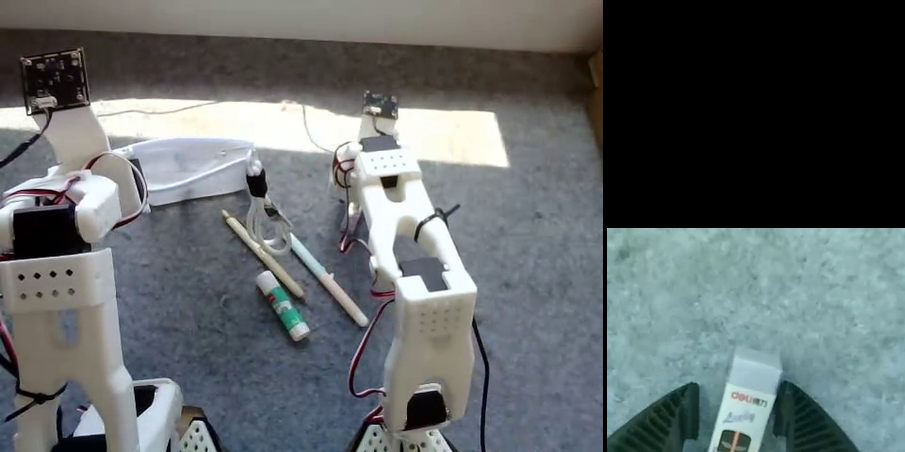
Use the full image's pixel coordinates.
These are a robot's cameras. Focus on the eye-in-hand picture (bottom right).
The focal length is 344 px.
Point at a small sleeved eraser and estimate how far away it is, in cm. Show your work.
Location: (745, 424)
Edges: (714, 428), (761, 441)
Apparent span = √((761 - 714)² + (441 - 428)²) = 49 px
Physical span ≈ 1.5 cm
Depth = focal length × physical span / apparent span = 344 × 1.5 / 49 = 10.5 cm
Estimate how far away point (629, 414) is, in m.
0.131
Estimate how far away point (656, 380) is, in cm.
12.8
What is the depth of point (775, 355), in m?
0.120
